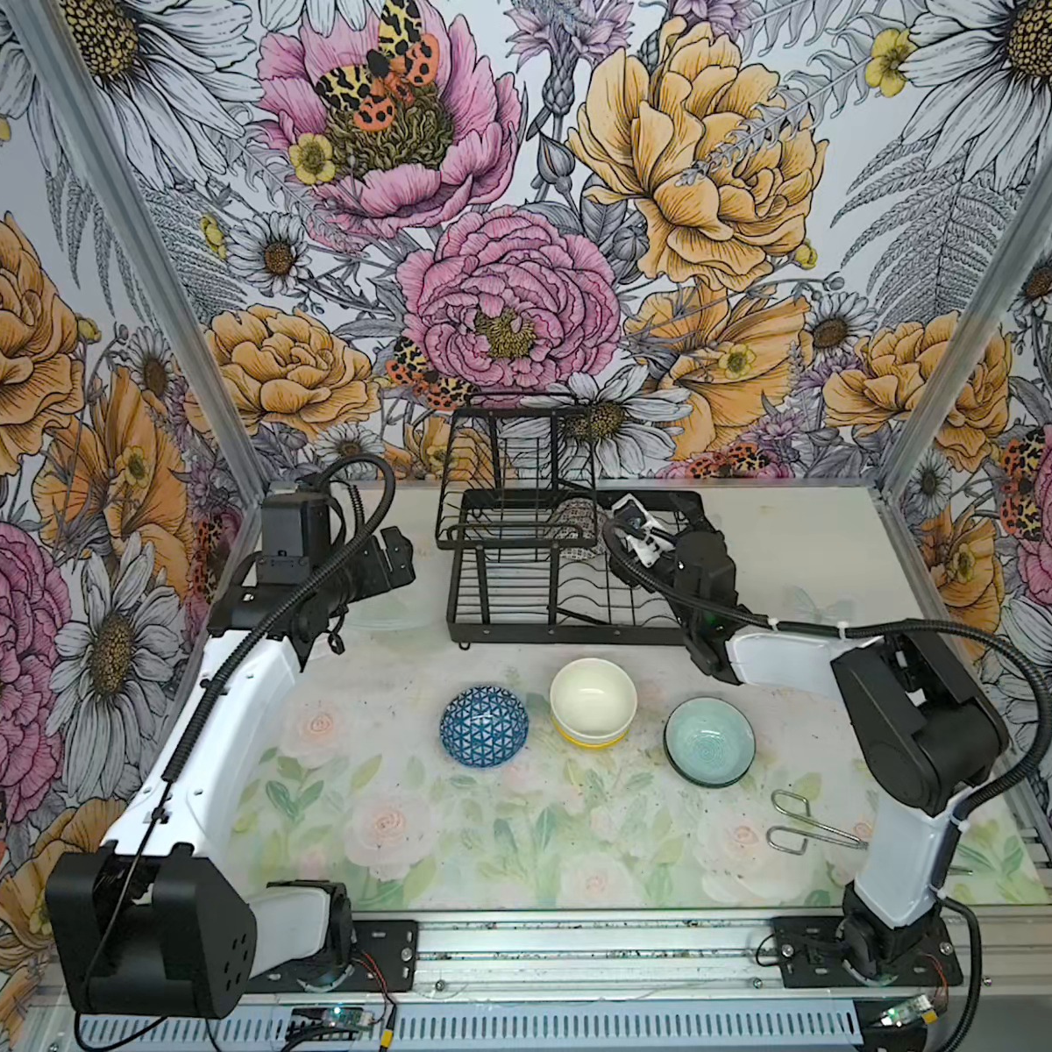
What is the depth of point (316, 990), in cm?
72.1
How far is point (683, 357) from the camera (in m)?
1.08
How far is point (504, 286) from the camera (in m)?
0.99
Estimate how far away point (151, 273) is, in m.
0.92
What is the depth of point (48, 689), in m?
0.76
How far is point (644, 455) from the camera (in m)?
1.24
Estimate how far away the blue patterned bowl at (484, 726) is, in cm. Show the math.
Physical span ≈ 11.8 cm
Opposite edges: (445, 707), (524, 746)
Apparent span = √((524 − 445)² + (746 − 707)²) = 88 px
Focal length ≈ 670 px
Depth = focal length × physical span / apparent span = 670 × 11.8 / 88 = 89.8 cm
